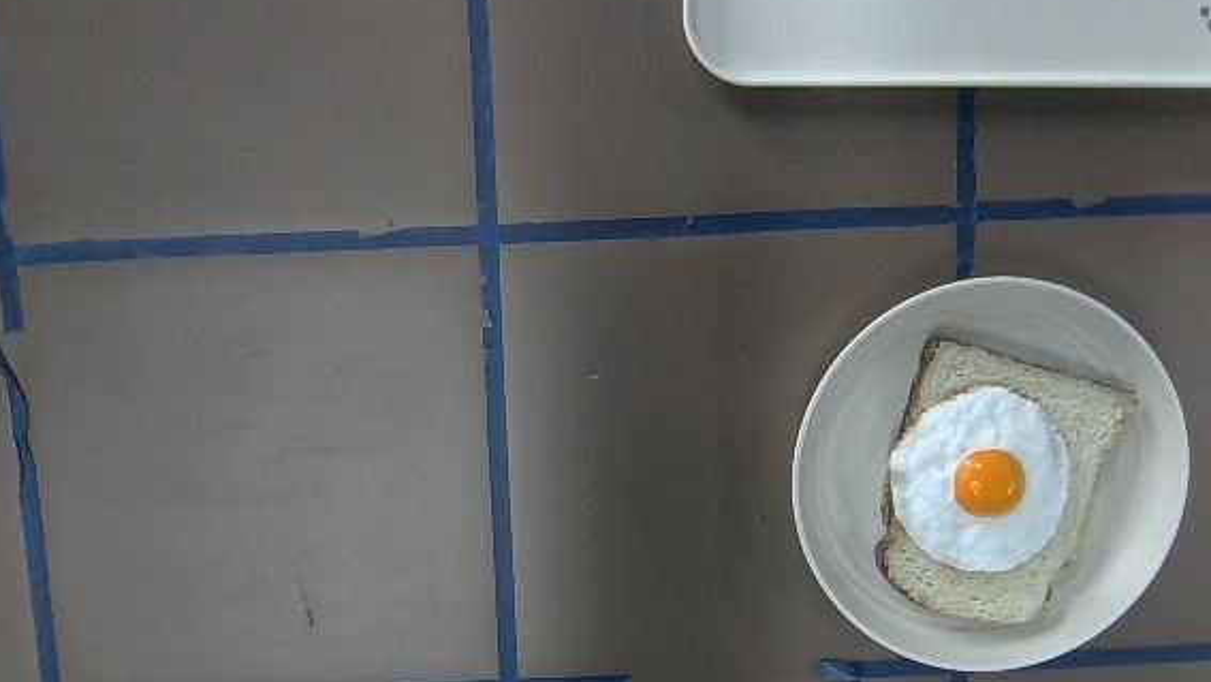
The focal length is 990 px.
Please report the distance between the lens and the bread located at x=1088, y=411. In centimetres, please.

approximately 49.4 cm

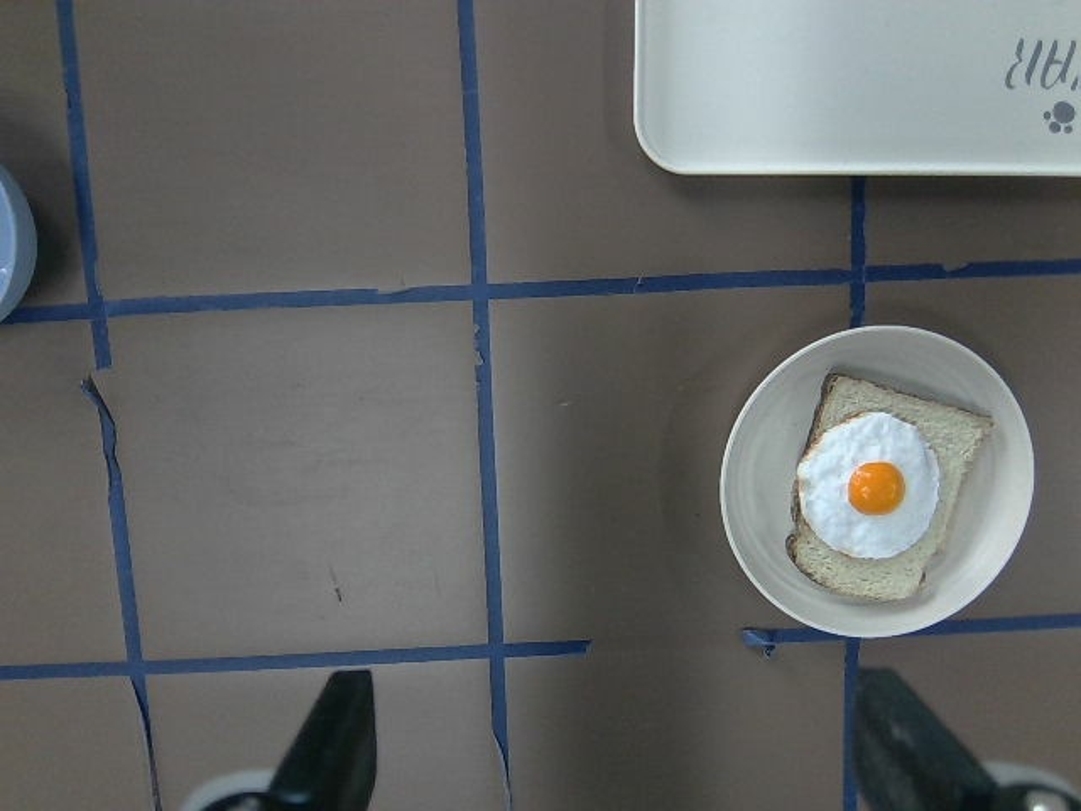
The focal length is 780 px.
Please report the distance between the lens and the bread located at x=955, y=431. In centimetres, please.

approximately 49.3 cm

